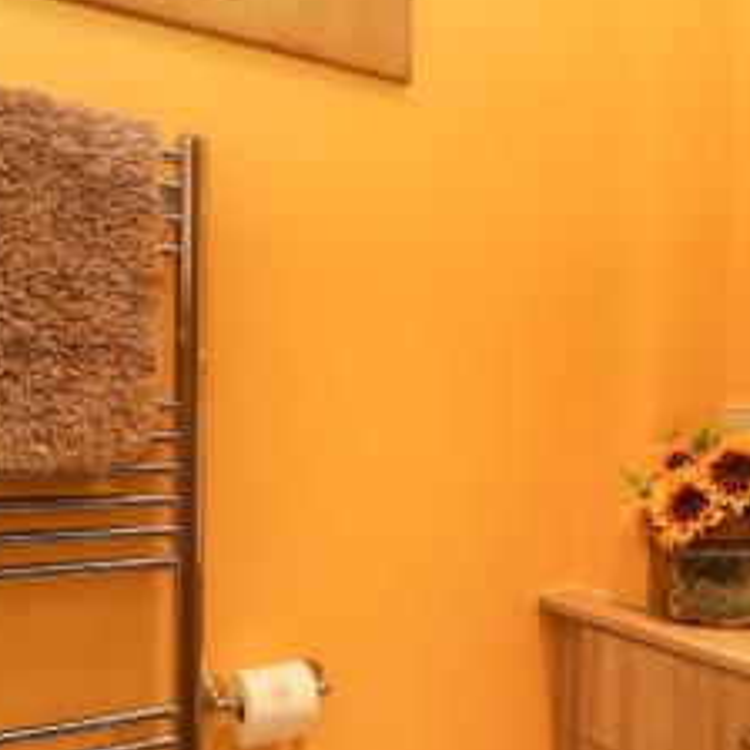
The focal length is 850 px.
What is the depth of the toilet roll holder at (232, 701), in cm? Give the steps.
Opposite edges: (200, 700), (327, 681)
Real size ≈ 18.6 cm
Size in pixels = √((327 - 200)² + (700 - 681)²) = 128 px
Depth = focal length × real size / size in pixels = 850 × 18.6 / 128 = 123.5 cm
